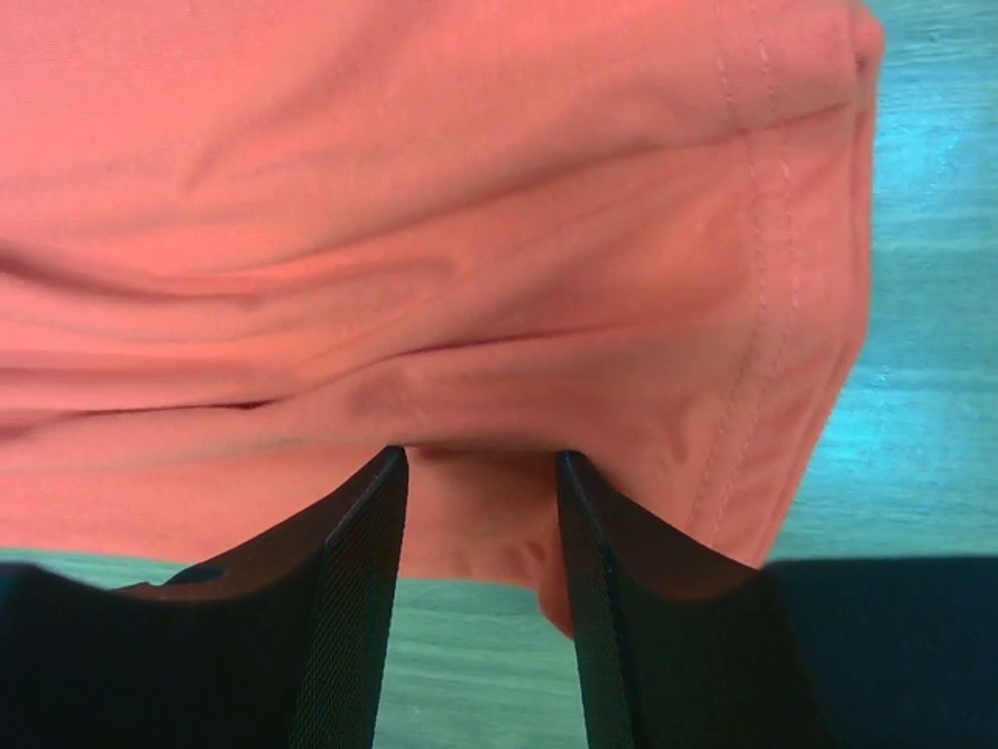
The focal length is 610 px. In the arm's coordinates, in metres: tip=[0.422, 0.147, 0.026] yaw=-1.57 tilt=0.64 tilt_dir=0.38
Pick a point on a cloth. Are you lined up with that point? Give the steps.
Cloth: pixel (487, 234)
Spot straight below the gripper: (485, 448)
Offset right in the picture ≈ 0.002 m
Offset up in the picture ≈ 0.053 m
Picture right, in the arm's axes = (cos(yaw), sin(yaw)) = (cos(-1.57), sin(-1.57)) = (0.001, -1.000)
Picture up, in the arm's axes = (-sin(yaw), cos(yaw)) = (1.000, 0.001)
Move = offset right * picture right + offset up * picture up = 0.002 * (0.001, -1.000) + 0.053 * (1.000, 0.001) = (0.053, -0.002) m
Goal = tip + move = (0.422, 0.147) + (0.053, -0.002) = (0.475, 0.145) m
Distance to move = sqrt(0.053^2 + (-0.002)^2) = 0.053 m
Lined up (within 0.02 m)? 0.053 >= 0.02, so no
